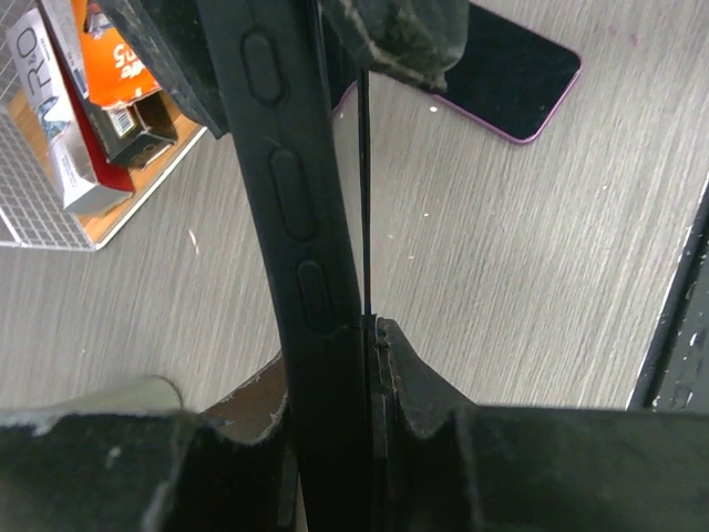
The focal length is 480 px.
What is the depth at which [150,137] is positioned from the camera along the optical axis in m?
0.402

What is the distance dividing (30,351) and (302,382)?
1.848ft

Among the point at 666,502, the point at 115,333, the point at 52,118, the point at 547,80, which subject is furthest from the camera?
the point at 115,333

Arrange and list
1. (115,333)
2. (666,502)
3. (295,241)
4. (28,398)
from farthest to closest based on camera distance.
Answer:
(28,398)
(115,333)
(295,241)
(666,502)

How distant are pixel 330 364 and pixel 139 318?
17.52 inches

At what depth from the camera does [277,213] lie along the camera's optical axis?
0.200ft

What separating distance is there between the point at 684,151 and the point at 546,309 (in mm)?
136

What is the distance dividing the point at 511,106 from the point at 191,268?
30.5cm

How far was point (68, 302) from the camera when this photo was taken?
0.494 metres

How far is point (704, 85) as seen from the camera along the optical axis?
30.8 cm

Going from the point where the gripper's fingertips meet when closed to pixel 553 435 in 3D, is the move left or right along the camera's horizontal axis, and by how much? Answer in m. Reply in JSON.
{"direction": "right", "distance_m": 0.017}

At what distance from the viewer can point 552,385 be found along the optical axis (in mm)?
340

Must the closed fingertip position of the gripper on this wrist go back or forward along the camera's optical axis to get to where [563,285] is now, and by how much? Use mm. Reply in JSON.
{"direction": "forward", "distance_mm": 188}

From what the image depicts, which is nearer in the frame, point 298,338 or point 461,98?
point 298,338

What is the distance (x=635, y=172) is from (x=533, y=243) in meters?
0.080

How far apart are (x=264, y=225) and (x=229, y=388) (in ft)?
1.306

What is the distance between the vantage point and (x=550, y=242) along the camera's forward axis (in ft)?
1.114

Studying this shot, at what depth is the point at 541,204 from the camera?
0.342 metres

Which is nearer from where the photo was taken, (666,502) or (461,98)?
(666,502)

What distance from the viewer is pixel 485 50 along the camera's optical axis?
0.345 m

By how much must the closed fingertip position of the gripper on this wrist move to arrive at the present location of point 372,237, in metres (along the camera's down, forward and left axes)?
(-0.041, 0.234, -0.017)

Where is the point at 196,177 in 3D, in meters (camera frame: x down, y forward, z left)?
(-0.081, 0.439, 0.145)

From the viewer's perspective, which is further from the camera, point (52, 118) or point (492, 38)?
point (52, 118)

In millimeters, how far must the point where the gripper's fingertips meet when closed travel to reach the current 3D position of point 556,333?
241

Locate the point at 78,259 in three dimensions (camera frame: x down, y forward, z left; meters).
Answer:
(-0.006, 0.489, 0.283)

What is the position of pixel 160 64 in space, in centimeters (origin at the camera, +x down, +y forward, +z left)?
(-2.5, 5.9, 2.4)

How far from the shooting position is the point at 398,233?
376mm
